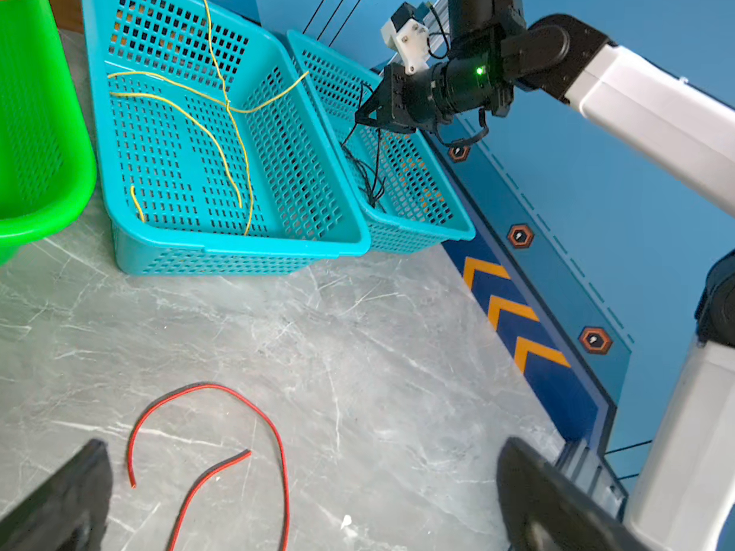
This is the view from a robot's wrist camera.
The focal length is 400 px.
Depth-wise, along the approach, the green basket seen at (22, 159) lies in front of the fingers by 249 millimeters.
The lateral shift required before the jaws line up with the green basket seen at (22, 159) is 229 millimeters left.
